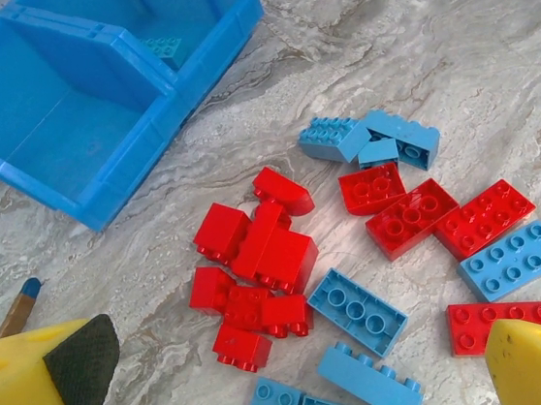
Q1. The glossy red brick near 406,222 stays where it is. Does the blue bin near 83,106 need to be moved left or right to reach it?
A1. Right

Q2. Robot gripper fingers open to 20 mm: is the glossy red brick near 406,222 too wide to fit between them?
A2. Yes

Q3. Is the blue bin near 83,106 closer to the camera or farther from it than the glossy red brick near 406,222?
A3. Farther

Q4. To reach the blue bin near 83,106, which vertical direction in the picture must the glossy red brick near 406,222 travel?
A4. Up

